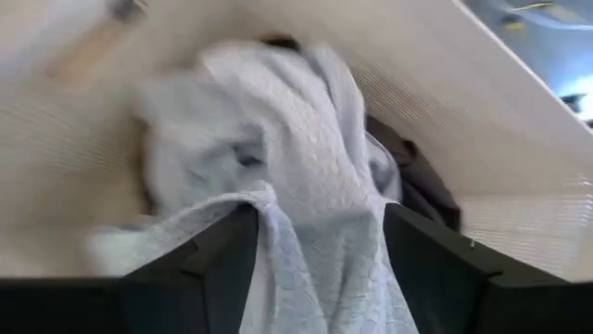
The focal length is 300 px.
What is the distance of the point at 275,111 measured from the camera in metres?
0.150

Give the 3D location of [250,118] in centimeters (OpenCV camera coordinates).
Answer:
(-2.3, -2.6, 15.9)

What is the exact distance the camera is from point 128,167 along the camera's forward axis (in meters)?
0.276

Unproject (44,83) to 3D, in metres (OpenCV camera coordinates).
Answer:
(-0.127, -0.043, 0.152)

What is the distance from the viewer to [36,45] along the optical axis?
135 mm

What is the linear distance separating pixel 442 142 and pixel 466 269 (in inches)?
10.48

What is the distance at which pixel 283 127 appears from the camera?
0.146 meters

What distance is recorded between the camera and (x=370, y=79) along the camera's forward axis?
0.285 m

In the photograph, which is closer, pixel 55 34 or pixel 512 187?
pixel 55 34

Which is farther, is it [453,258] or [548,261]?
[548,261]

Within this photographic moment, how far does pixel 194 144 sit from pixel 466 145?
0.249 m

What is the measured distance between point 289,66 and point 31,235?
8.62 inches

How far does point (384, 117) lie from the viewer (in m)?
0.316

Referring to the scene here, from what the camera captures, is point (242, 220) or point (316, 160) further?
point (316, 160)

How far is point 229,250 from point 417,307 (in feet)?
0.181

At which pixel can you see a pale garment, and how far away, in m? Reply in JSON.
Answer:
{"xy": [306, 186], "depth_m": 0.134}

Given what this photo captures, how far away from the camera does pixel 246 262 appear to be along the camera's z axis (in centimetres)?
8.7

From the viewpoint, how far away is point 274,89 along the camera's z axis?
0.521 feet
